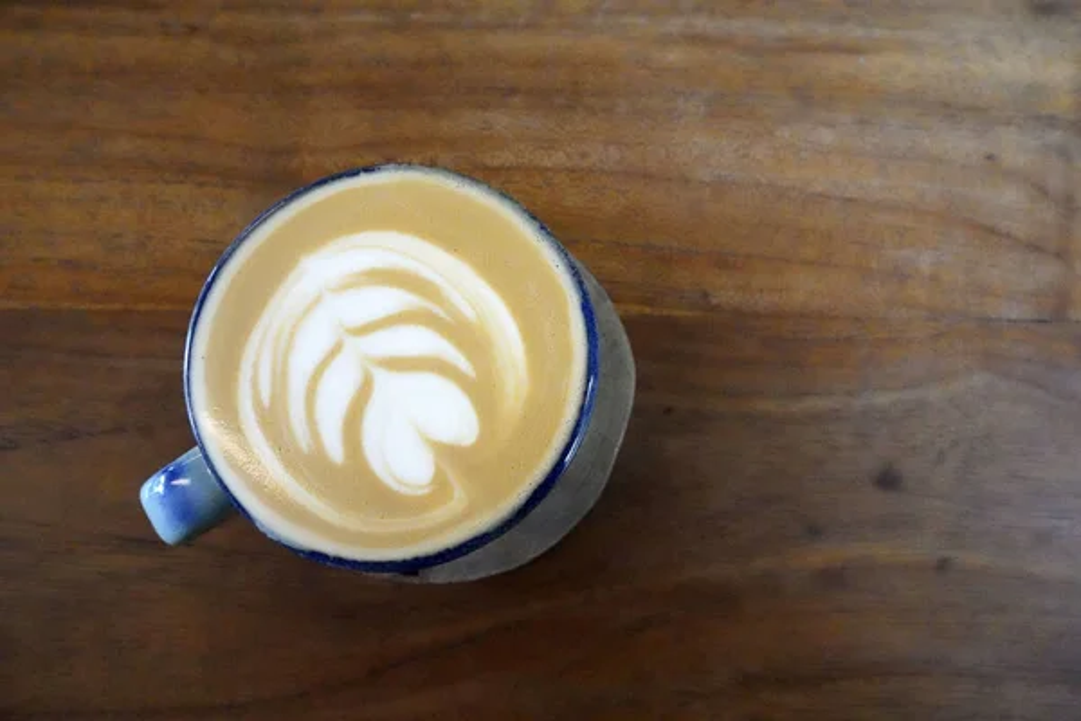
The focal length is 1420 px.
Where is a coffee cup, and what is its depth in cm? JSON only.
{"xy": [397, 381], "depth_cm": 30.9}
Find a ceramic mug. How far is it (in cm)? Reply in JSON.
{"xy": [494, 545], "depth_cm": 34.1}
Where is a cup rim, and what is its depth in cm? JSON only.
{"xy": [559, 458], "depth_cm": 30.2}
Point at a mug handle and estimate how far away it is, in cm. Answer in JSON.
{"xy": [184, 500], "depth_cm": 30.8}
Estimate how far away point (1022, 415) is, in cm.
34.9
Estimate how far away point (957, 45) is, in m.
0.367
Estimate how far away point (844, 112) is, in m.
0.366
